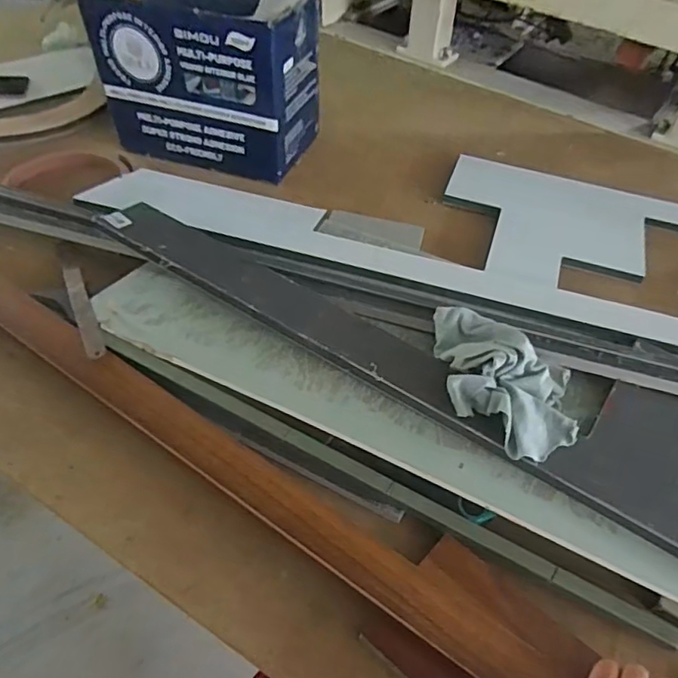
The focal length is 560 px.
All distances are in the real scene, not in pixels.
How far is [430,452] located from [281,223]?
0.431m

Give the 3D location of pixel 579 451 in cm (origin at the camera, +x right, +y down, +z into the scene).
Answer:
(24.7, 11.6, 54.3)

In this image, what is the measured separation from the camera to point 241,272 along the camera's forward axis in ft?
2.361

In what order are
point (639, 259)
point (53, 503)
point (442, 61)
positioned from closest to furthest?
1. point (53, 503)
2. point (639, 259)
3. point (442, 61)

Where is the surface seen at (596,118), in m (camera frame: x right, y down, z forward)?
(0.567, -0.475, 1.233)

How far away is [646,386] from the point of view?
0.613 metres

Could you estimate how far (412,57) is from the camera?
1.405m

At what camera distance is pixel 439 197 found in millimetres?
982

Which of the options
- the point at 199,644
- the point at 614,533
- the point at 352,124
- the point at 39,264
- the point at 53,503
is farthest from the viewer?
the point at 352,124

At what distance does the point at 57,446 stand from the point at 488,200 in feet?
2.465

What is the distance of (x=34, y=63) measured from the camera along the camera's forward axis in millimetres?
1251

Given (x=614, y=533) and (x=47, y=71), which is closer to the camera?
(x=614, y=533)

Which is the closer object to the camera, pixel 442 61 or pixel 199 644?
pixel 199 644

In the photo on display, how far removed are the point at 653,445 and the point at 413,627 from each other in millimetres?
319

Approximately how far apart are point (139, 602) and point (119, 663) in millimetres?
107

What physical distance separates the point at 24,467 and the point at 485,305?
587 mm

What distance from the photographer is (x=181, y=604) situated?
0.507 meters

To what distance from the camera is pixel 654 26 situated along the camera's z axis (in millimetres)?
878

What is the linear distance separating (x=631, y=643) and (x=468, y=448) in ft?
0.778

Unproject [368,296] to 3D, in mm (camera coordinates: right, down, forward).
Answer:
(39, -51, 719)

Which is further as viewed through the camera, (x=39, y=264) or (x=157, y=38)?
(x=157, y=38)

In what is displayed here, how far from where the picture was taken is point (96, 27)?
919 millimetres

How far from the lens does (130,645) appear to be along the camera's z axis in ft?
3.248
